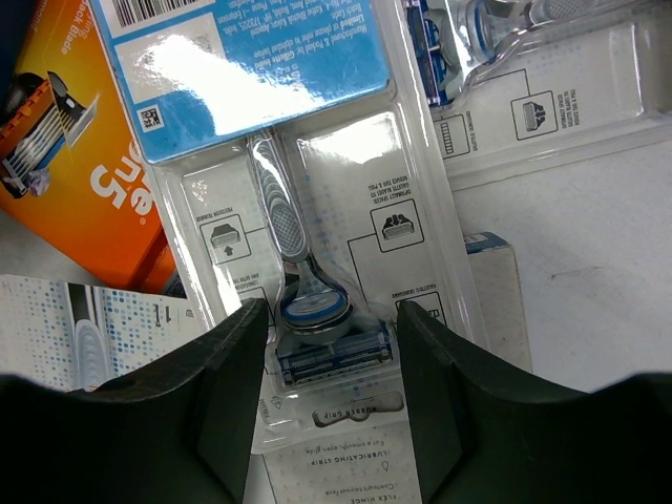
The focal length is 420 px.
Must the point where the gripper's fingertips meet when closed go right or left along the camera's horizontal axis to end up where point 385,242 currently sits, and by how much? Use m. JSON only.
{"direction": "right", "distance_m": 0.021}

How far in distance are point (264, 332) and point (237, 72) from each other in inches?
3.19

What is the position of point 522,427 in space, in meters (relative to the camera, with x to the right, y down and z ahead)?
(0.022, 0.020, 0.047)

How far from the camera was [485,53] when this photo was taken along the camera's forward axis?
153 millimetres

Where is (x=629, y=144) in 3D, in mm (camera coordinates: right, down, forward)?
(118, -42, 163)

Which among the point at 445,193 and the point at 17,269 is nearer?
the point at 445,193

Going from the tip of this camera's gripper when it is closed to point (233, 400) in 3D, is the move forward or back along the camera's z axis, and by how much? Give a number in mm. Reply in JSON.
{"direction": "back", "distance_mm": 52}

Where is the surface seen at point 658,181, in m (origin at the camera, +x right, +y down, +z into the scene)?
(0.131, -0.028, 0.165)

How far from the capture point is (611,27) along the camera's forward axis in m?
0.156

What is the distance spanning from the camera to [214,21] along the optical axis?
0.402ft

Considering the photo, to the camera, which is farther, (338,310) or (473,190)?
(473,190)

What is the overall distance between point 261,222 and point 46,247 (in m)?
0.125

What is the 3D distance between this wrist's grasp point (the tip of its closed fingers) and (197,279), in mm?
47

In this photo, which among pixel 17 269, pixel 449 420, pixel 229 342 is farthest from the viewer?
pixel 17 269

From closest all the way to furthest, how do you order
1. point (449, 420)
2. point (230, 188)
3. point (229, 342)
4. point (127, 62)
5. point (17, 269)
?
point (449, 420), point (229, 342), point (127, 62), point (230, 188), point (17, 269)

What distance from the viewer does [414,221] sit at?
145 mm

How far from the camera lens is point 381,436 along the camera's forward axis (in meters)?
0.162

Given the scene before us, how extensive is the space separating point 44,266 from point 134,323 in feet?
0.263

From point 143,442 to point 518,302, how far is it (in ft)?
0.427

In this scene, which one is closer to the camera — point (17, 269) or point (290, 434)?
point (290, 434)

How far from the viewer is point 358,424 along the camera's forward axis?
6.37 inches

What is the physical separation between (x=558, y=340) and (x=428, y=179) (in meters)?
0.100

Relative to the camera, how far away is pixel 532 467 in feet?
0.164

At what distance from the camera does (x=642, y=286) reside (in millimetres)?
174

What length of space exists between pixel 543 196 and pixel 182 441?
162mm

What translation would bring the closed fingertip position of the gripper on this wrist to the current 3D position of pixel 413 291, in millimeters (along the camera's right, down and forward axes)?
(32, -4, 0)

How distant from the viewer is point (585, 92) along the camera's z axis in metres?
0.161
